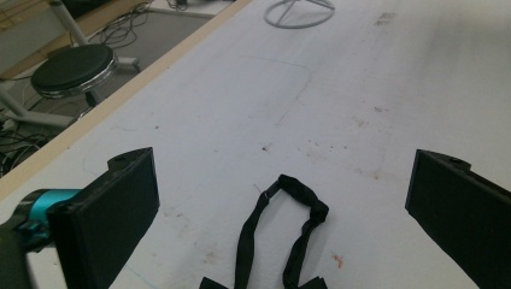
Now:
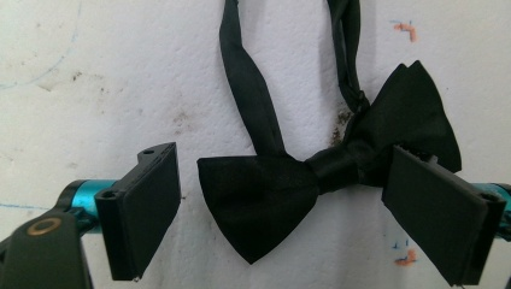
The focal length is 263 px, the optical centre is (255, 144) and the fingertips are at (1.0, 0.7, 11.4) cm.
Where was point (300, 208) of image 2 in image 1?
out of view
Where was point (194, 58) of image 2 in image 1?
[230, 229]
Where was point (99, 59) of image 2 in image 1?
[192, 212]
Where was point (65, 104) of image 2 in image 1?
[168, 225]
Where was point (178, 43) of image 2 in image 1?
[227, 220]
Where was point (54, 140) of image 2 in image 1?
[154, 239]
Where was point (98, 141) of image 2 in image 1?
[170, 248]
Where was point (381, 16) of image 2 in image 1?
[327, 247]
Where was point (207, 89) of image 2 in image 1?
[228, 247]
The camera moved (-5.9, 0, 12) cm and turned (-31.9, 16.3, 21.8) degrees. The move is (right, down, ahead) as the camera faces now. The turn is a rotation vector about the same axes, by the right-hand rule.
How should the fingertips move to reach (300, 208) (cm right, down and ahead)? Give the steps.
Same point in image 1: out of view, so can't triangulate
Estimated depth: about 9.9 cm
Right of the camera = (x - centre x) * depth / focal length = (300 - 255) * 9.9 / 263 = 1.7 cm
Down from the camera = (y - centre y) * depth / focal length = (208 - 144) * 9.9 / 263 = 2.4 cm
Offset = (right, down, depth) - fingertips = (1.7, 2.4, 9.9) - (1.0, 0.7, 11.4) = (0.7, 1.7, -1.5) cm
Would closing now pinch that exact spot? maybe
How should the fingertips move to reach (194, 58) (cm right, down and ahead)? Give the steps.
Same point in image 1: (230, 229)
Lens distortion: small
With the camera's turn undone = (230, 229) rotated by (31.9, -16.3, -21.8) degrees = (159, 100)
Parallax in y = 100 - 58 = 42 px
Pixels from centre = 100 - 144 = -44 px
Depth = (focal length * move down - pixels from centre * move ahead) / parallax = (263 * 0 - (-44) * 12) / 42 = (0 - (-528)) / 42 = 528 / 42 = 12.6 cm
Right of the camera = (x - centre x) * depth / focal length = (194 - 255) * 12.6 / 263 = -2.9 cm
Down from the camera = (y - centre y) * depth / focal length = (58 - 144) * 12.6 / 263 = -4.1 cm
Offset = (right, down, depth) - fingertips = (-2.9, -4.1, 12.6) - (1.0, 0.7, 11.4) = (-3.9, -4.8, 1.2) cm
Would closing now pinch that exact spot? no
